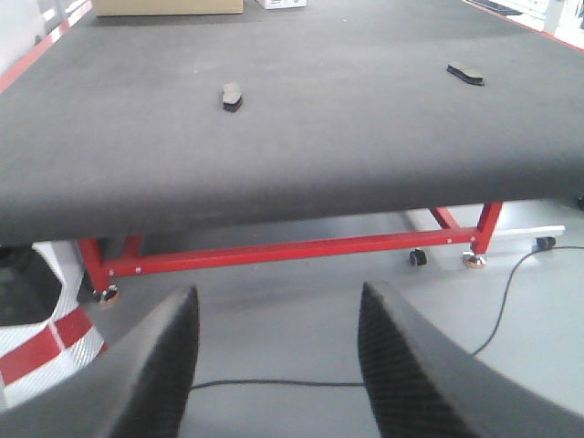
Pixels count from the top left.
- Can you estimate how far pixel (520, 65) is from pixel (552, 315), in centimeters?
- 90.2 cm
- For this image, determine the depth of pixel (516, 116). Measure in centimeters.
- 77.0 cm
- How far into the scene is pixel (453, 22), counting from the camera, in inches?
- 51.6 in
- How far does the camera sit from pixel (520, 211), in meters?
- 1.956 m
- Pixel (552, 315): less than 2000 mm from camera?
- yes
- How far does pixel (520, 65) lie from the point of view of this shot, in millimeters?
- 986 mm
